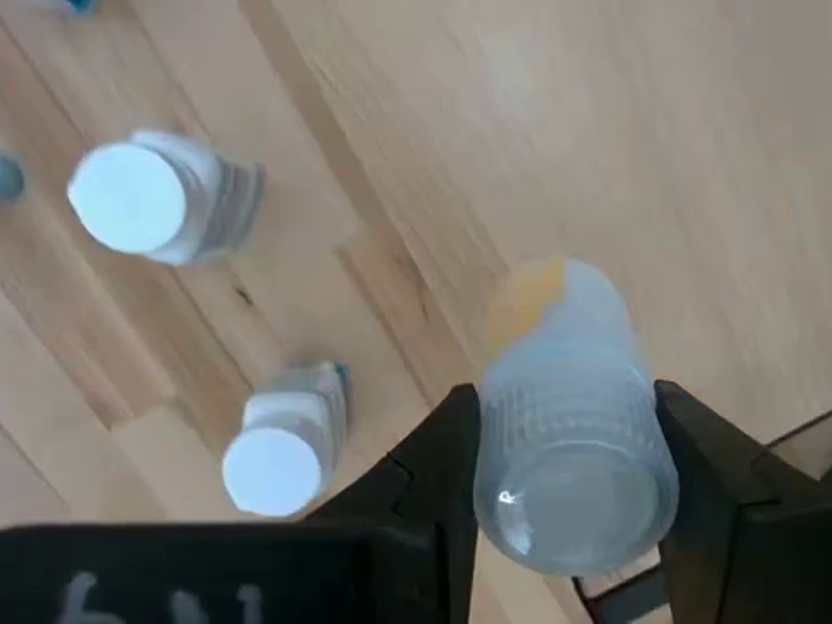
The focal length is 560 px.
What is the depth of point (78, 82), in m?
0.263
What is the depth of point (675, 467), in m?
0.081
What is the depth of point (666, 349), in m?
0.163
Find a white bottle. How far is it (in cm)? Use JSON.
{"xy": [165, 200], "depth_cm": 19.9}
